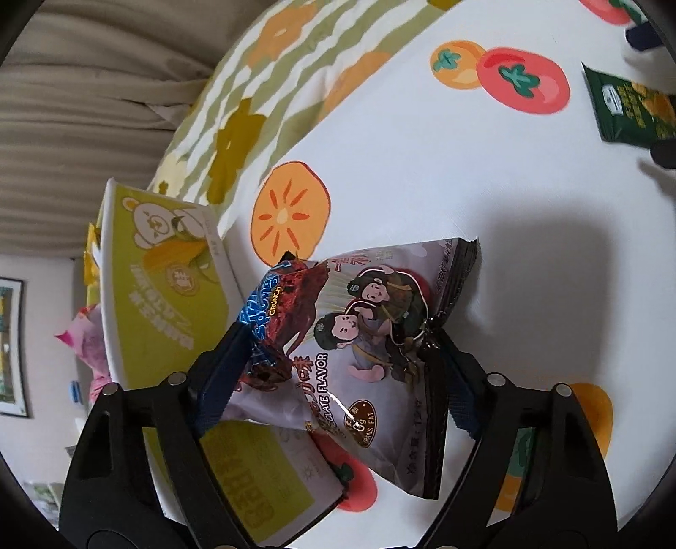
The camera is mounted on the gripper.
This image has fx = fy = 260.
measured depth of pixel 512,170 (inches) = 4
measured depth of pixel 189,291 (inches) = 7
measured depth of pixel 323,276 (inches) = 4
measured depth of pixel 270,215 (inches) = 8
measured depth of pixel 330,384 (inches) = 3
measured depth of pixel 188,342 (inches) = 6
